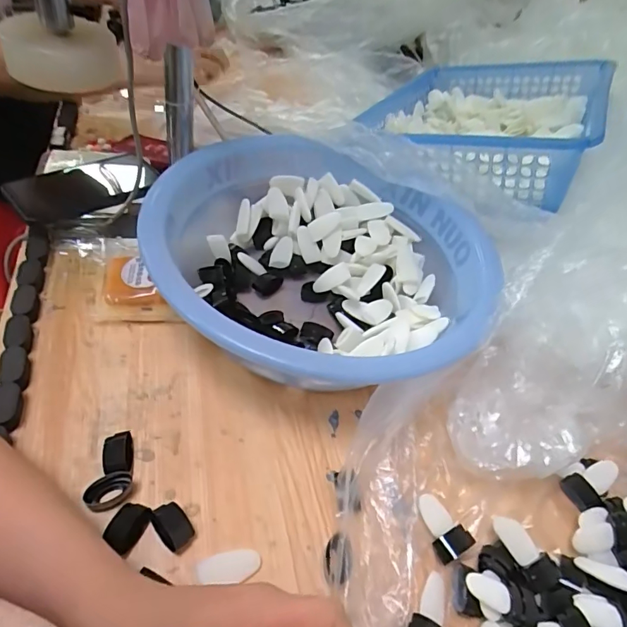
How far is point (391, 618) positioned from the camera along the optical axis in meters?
0.319

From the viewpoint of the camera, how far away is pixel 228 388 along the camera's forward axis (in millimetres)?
434

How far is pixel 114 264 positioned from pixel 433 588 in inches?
16.37

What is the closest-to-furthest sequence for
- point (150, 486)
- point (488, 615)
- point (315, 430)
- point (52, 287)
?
point (488, 615)
point (150, 486)
point (315, 430)
point (52, 287)

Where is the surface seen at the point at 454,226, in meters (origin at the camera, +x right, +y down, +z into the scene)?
(0.160, -0.099, 0.515)

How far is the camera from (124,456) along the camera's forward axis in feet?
1.190

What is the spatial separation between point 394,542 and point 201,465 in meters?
0.166

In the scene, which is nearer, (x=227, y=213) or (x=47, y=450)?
(x=47, y=450)

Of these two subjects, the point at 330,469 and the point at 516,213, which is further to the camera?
the point at 516,213

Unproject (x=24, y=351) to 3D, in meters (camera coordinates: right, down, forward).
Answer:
(-0.258, 0.034, 0.406)

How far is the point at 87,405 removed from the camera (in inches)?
15.60

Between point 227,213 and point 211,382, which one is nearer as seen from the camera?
point 211,382

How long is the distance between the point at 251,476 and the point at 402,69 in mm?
891

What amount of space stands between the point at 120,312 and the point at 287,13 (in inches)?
37.71

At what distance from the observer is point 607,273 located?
0.479 meters

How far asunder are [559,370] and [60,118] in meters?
0.722

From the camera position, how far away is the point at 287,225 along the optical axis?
1.771 ft

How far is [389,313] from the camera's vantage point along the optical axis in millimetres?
496

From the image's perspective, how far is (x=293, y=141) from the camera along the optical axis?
1.794 ft

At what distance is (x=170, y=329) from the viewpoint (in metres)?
0.471

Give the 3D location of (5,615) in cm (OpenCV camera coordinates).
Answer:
(-19.8, 19.4, 29.2)

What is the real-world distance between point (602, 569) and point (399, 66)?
92.8cm

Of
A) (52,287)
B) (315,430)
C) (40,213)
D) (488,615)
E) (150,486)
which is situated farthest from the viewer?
(40,213)
